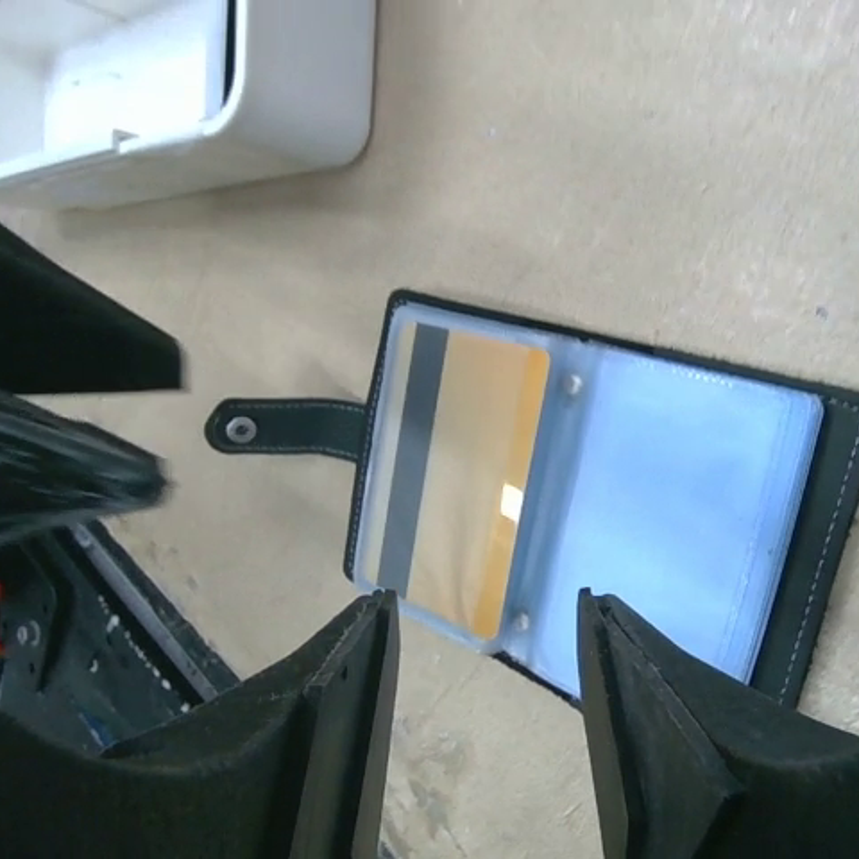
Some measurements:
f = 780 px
Prompt: How far the fingers are from the black card holder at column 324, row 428?
a) 5.7 inches b) 11.8 inches c) 8.2 inches
Response: a

Prompt: the depth at the strap?
a) 1.5 inches b) 5.6 inches c) 10.6 inches d) 2.9 inches
Response: c

Prompt: Left or right: which way must the jaws travel to line up with the strap?
a) right b) left
Response: b

